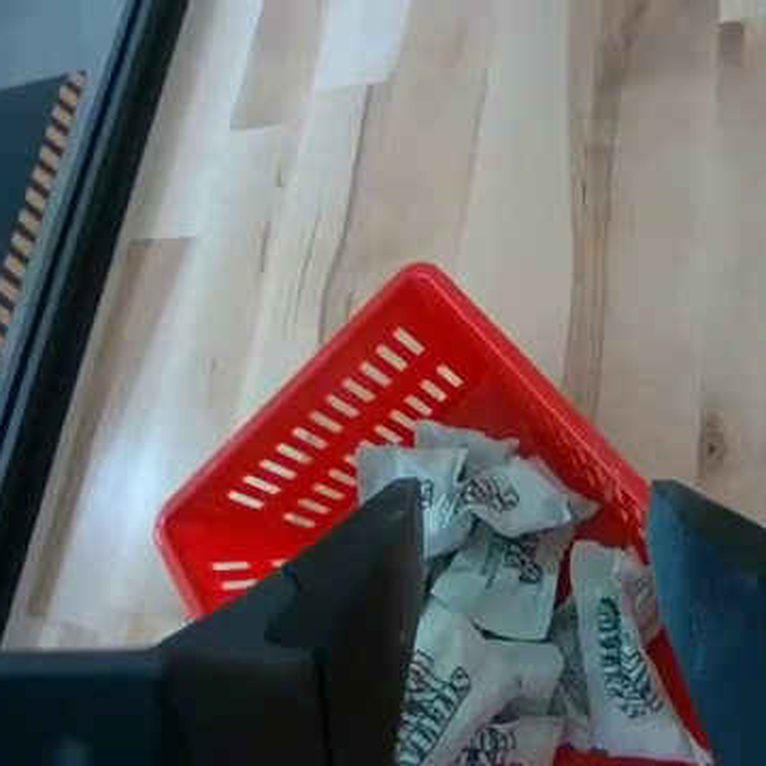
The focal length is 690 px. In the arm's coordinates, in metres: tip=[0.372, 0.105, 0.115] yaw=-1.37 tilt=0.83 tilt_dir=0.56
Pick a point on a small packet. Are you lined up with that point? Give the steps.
Small packet: pixel (498, 581)
Going straight down, the gripper lands at: (623, 574)
Gap right in the image ≈ -0.034 m
Gap up in the image ≈ 0.001 m
Image right, in the arm's axes = (cos(yaw), sin(yaw)) = (cos(-1.37), sin(-1.37)) = (0.199, -0.980)
Image up, in the arm's axes = (-sin(yaw), cos(yaw)) = (0.980, 0.199)
Move = gap right · image right + gap up · image up = -0.034 · (0.199, -0.980) + 0.001 · (0.980, 0.199) = (-0.006, 0.034) m
New position = tip + move = (0.372, 0.105) + (-0.006, 0.034) = (0.366, 0.139) m
Distance to move = √((-0.006)² + 0.034²) = 0.035 m
Lined up (within 0.02 m)? 0.035 ≥ 0.02, so no
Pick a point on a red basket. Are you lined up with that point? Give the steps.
Red basket: pixel (418, 360)
Going straight down, the gripper lands at: (623, 574)
Gap right in the image ≈ -0.056 m
Gap up in the image ≈ 0.067 m
Image right, in the arm's axes = (cos(yaw), sin(yaw)) = (cos(-1.37), sin(-1.37)) = (0.199, -0.980)
Image up, in the arm's axes = (-sin(yaw), cos(yaw)) = (0.980, 0.199)
Move = gap right · image right + gap up · image up = -0.056 · (0.199, -0.980) + 0.067 · (0.980, 0.199) = (0.055, 0.068) m
New position = tip + move = (0.372, 0.105) + (0.055, 0.068) = (0.427, 0.173) m
Distance to move = √(0.055² + 0.068²) = 0.087 m
Lined up (within 0.02 m)? 0.087 ≥ 0.02, so no
